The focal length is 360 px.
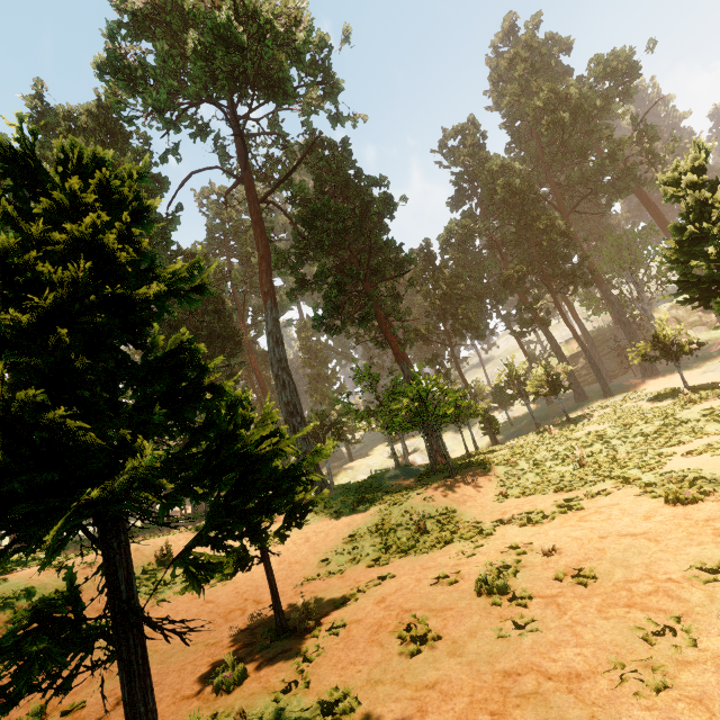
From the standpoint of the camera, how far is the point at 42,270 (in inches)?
111

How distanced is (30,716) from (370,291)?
22.8m

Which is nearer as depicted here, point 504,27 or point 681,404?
point 681,404

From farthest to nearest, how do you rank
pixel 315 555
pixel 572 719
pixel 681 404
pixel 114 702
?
pixel 681 404
pixel 315 555
pixel 114 702
pixel 572 719

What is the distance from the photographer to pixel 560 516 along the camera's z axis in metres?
10.4

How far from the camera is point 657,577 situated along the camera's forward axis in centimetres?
634

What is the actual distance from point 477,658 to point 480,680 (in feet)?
1.55

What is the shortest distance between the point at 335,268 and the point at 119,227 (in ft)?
91.8

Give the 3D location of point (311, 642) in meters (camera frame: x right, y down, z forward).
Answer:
(-1.05, 6.09, 7.75)

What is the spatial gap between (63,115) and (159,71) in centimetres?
1533

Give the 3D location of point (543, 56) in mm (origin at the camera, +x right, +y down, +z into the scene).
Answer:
(21635, -35661, 42344)

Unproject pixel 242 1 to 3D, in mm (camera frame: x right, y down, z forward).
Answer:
(-7383, -22503, 22609)

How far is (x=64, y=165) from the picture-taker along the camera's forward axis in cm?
476

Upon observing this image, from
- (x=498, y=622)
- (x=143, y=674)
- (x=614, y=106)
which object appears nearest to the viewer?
(x=143, y=674)

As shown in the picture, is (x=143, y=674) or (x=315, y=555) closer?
(x=143, y=674)

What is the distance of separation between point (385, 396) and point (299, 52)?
24.4 m

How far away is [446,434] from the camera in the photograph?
171 feet

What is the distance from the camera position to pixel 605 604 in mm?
6035

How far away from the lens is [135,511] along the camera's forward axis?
4.01m

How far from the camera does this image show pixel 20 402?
86.4 inches

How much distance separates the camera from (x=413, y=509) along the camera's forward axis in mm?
14266

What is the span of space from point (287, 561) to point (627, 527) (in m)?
11.1

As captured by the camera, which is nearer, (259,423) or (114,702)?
(259,423)
